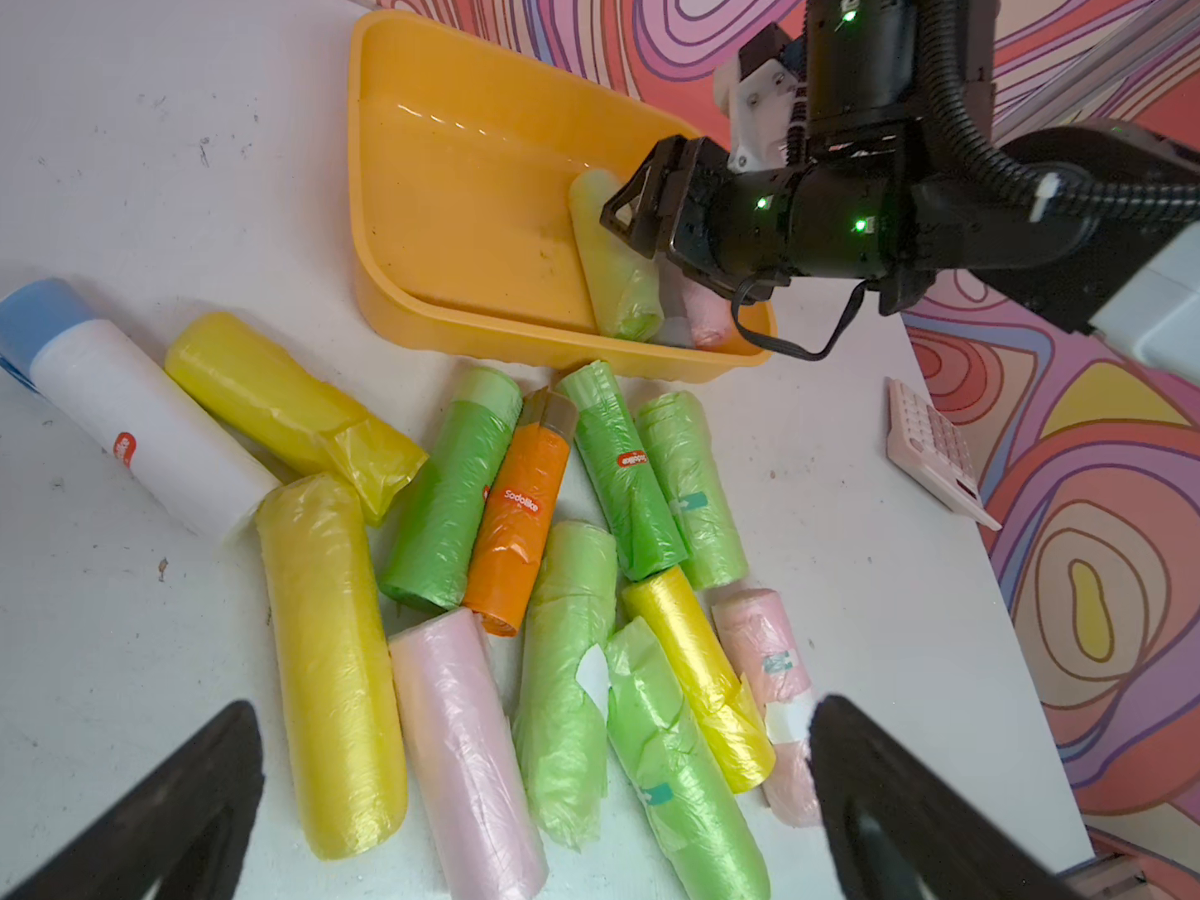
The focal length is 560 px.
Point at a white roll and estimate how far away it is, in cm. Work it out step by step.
Location: (136, 421)
Opposite edges: (5, 298), (252, 515)
Size in pixels = sqrt((252 - 5)**2 + (515 - 298)**2) = 329 px
Physical size ~ 14.8 cm
Distance from the camera = focal length * physical size / size in pixels = 560 * 14.8 / 329 = 25.2 cm
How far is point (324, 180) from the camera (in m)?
0.41
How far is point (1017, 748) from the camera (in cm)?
51.8
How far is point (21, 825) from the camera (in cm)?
22.9
